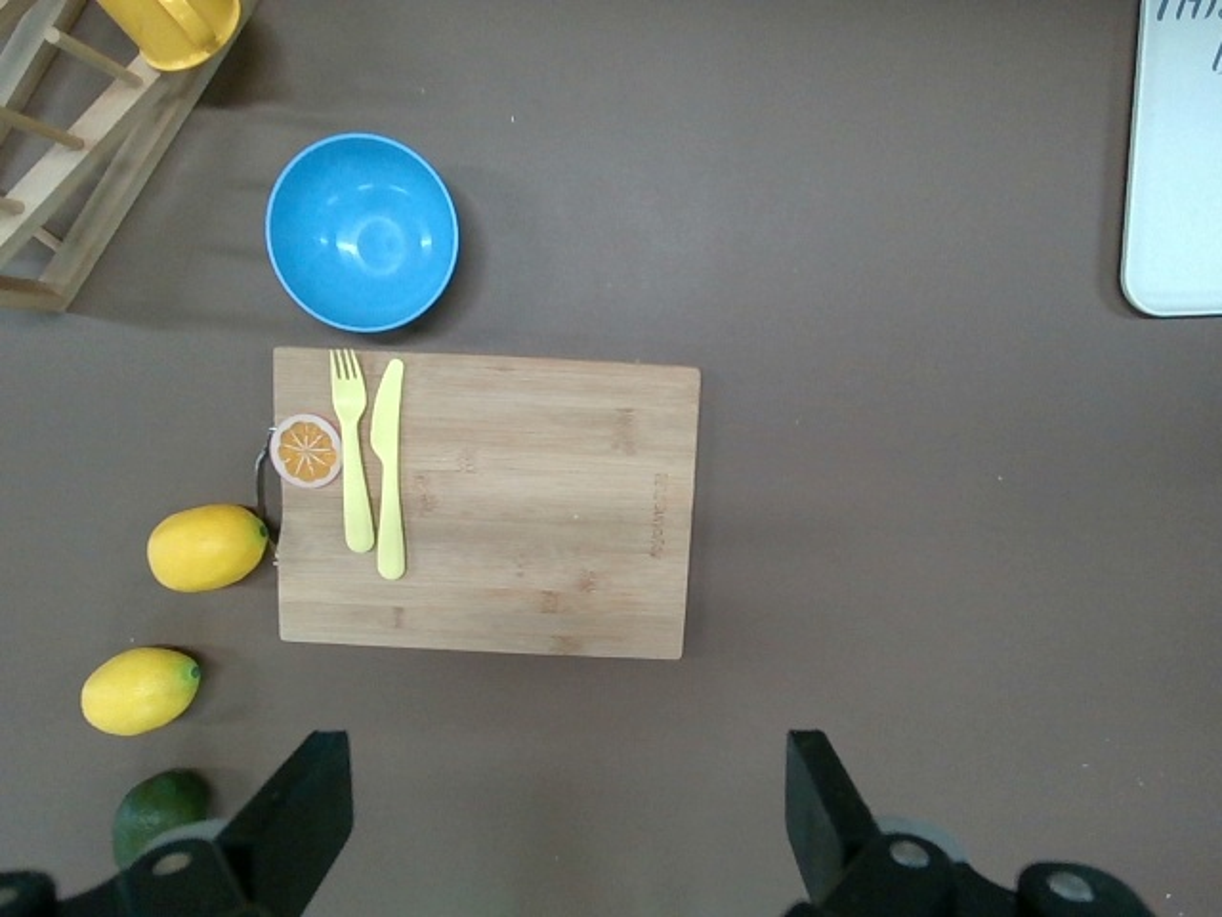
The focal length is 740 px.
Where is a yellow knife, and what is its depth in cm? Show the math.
Location: (384, 434)
Edges: (387, 367), (389, 577)
Size in the image = sqrt((389 - 387)^2 + (577 - 367)^2) = 210 px
Real size ≈ 16.6 cm
Depth = focal length * real size / size in the image = 740 * 16.6 / 210 = 58.5 cm
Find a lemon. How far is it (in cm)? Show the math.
Location: (146, 686)
Edges: (140, 648), (140, 732)
Size in the image = 732 - 648 = 84 px
Real size ≈ 6.5 cm
Depth = focal length * real size / size in the image = 740 * 6.5 / 84 = 57.3 cm
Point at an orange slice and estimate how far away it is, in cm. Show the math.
Location: (302, 449)
Edges: (305, 415), (305, 486)
Size in the image = 486 - 415 = 71 px
Real size ≈ 5.5 cm
Depth = focal length * real size / size in the image = 740 * 5.5 / 71 = 57.3 cm
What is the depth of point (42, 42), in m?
0.530
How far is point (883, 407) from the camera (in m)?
0.590
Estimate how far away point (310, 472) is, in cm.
57.6
